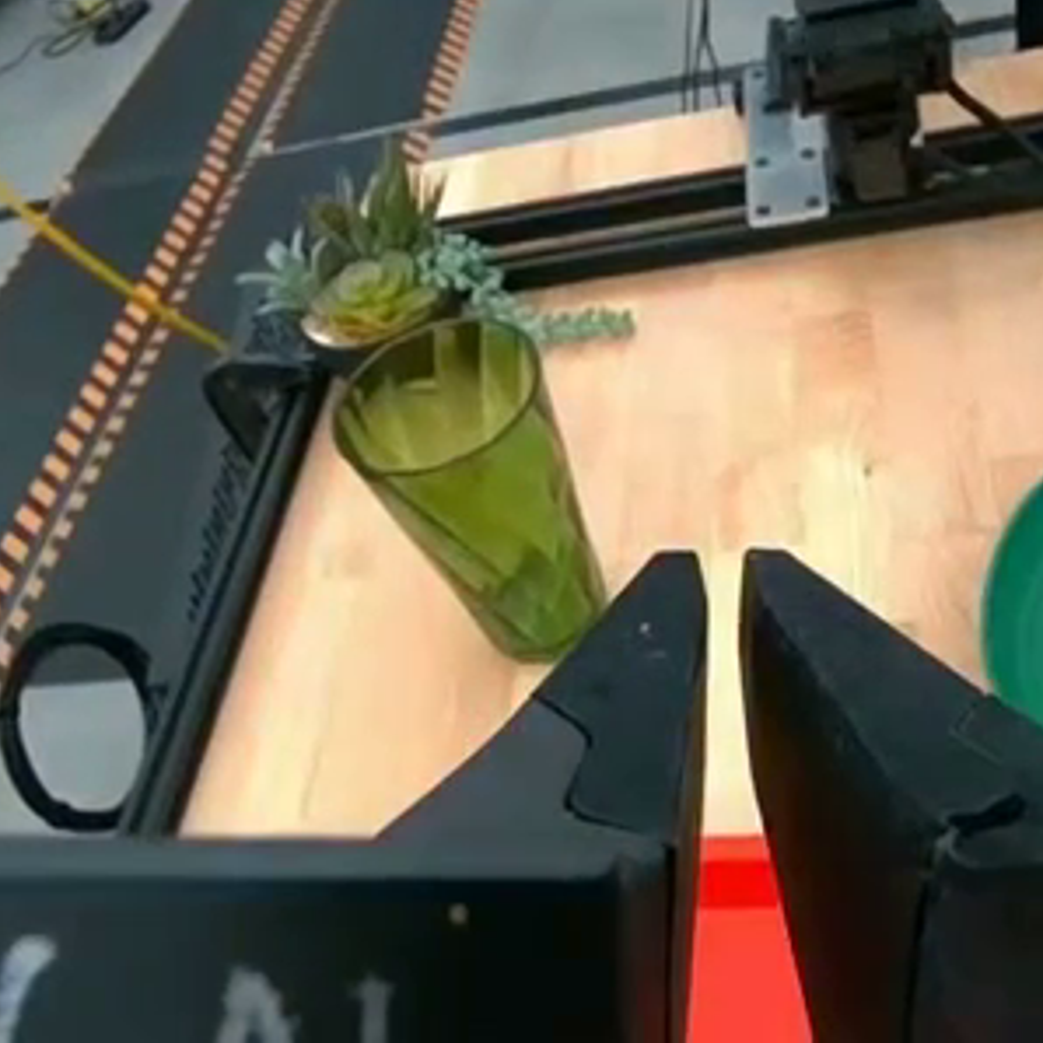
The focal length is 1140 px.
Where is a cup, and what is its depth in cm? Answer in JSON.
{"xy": [512, 568], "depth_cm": 49.8}
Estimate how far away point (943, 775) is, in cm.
6.4
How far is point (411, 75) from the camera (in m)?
2.855
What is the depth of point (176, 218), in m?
2.661
